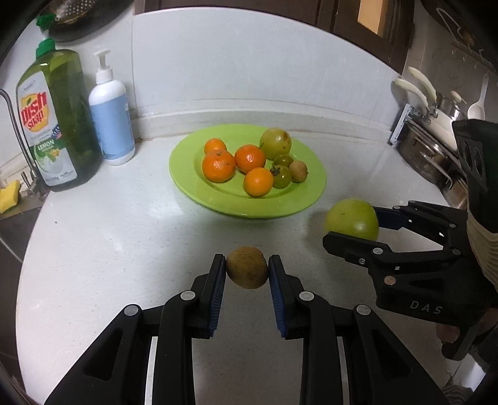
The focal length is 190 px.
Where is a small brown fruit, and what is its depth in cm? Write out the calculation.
Location: (297, 170)
Endpoints: (295, 160), (301, 182)
Span in the image = √((301 - 295)² + (182 - 160)²) = 23 px
Actual span ≈ 3.0 cm
Distance from the camera = focal length · actual span / span in the image = 190 · 3.0 / 23 = 24.8 cm
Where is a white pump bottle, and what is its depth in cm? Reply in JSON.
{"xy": [110, 121], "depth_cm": 19.5}
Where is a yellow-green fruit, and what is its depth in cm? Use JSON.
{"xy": [275, 143], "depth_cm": 25.6}
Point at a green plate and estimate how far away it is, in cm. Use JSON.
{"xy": [218, 199], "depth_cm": 20.3}
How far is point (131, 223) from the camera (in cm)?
18.6
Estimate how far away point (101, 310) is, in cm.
11.7
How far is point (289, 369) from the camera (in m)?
0.110
